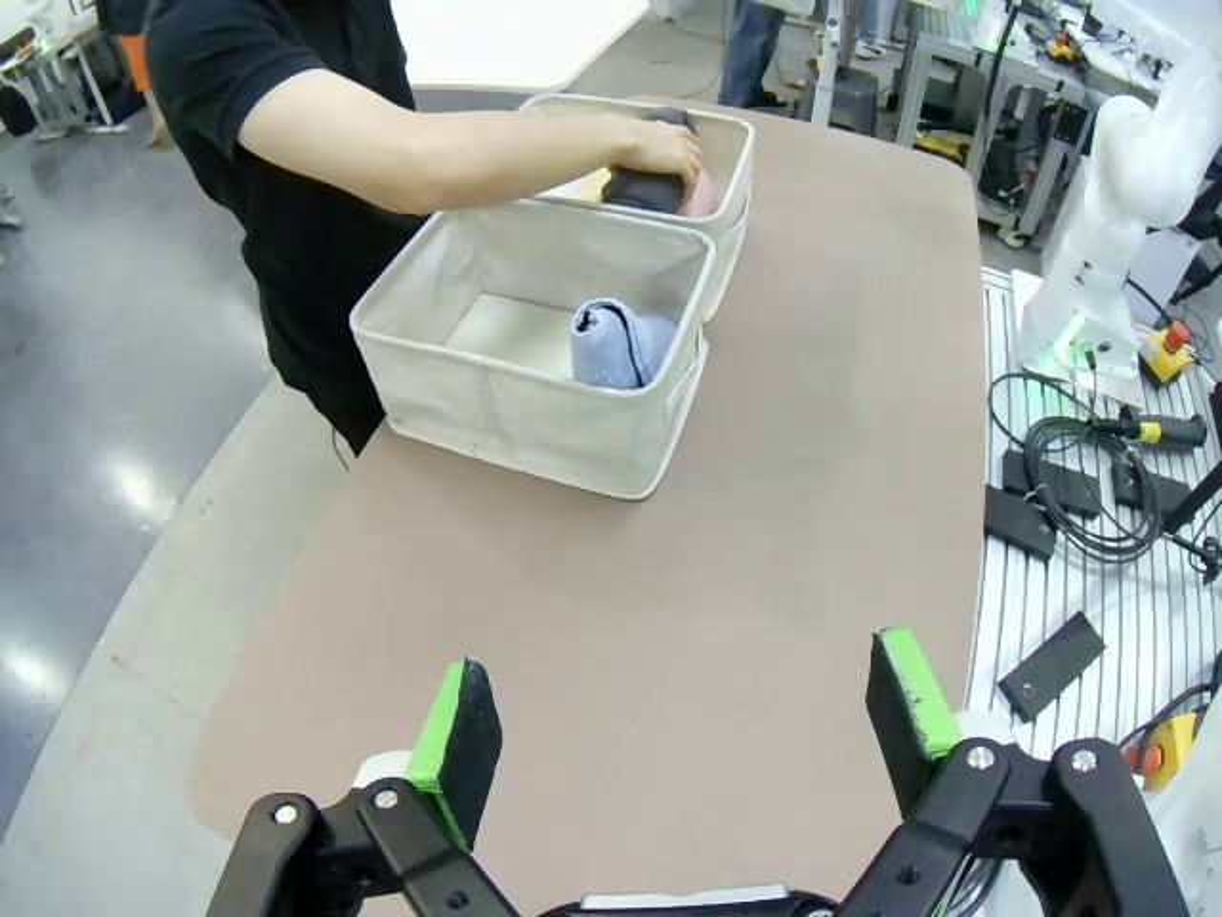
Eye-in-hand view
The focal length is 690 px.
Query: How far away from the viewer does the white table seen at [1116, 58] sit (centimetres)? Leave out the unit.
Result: 157.3
